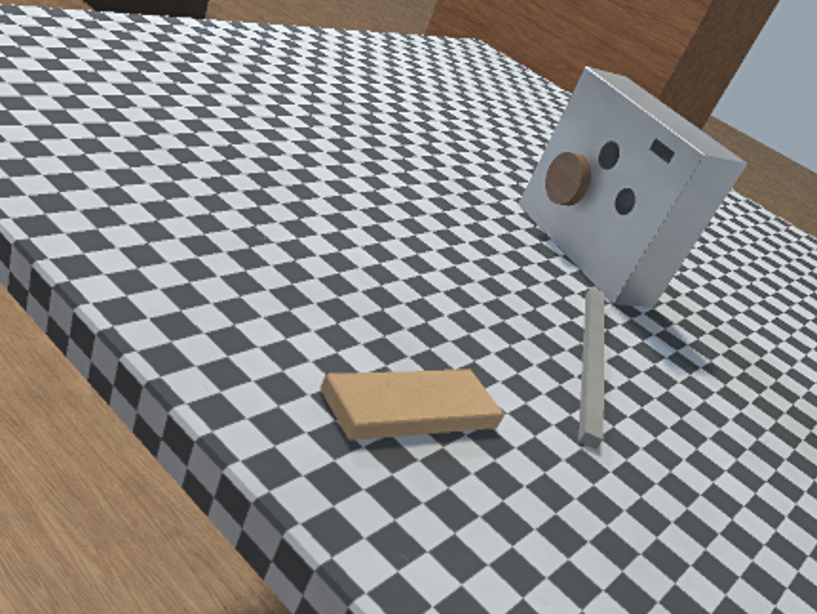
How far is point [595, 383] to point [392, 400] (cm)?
~13.4 cm
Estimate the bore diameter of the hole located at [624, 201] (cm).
~1.7 cm
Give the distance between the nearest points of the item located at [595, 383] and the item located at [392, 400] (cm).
~4.5 cm
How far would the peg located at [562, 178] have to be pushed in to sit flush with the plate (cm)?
~0.9 cm
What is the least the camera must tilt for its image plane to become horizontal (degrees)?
~61 degrees
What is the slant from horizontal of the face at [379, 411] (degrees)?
~1 degree
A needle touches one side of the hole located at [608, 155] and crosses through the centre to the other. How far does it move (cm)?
~1.9 cm
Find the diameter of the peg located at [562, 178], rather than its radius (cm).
~3.6 cm
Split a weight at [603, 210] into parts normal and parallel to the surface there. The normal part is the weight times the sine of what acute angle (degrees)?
~0 degrees
